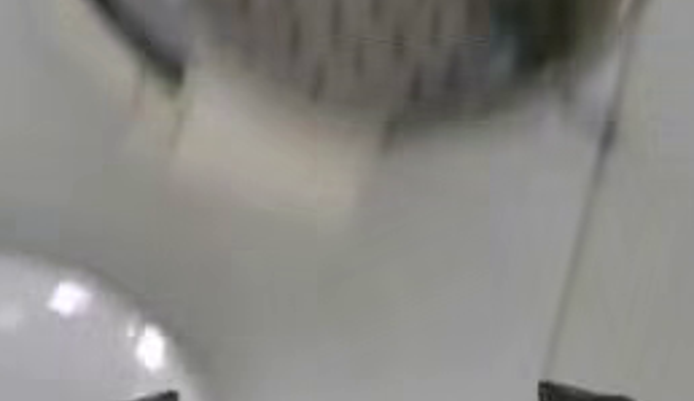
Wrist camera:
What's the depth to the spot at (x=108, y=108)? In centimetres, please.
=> 51.3
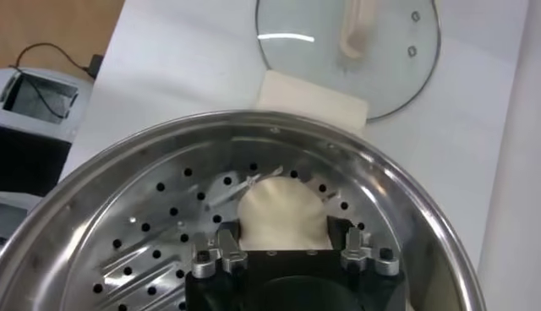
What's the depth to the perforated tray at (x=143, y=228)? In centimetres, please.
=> 22.0
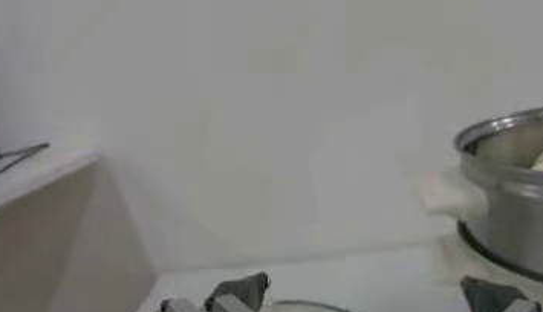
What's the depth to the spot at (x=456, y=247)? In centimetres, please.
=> 39.3
